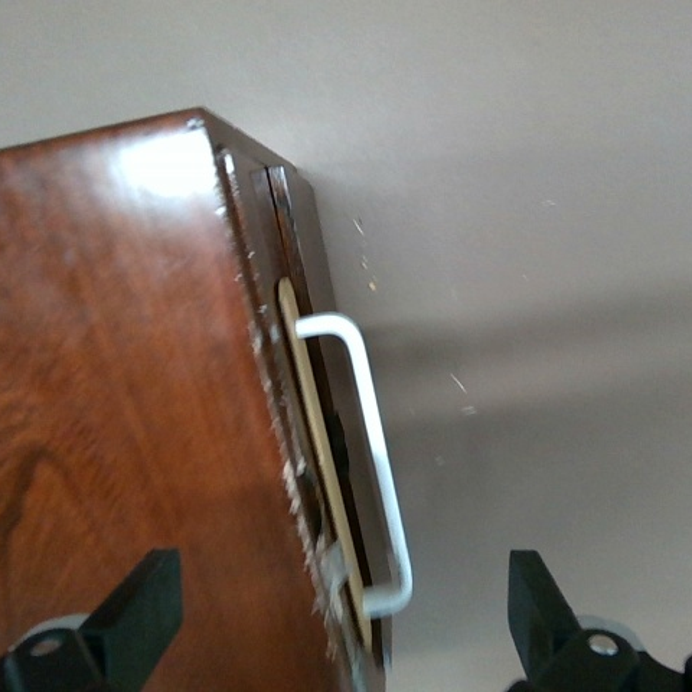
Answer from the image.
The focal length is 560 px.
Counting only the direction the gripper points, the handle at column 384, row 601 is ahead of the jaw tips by 5.1 in.
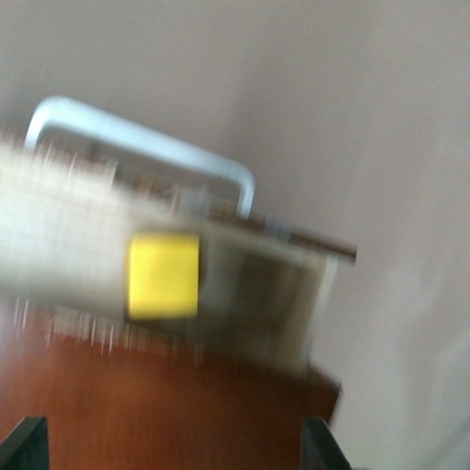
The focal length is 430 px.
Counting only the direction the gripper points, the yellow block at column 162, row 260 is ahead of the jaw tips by 6.0 in.
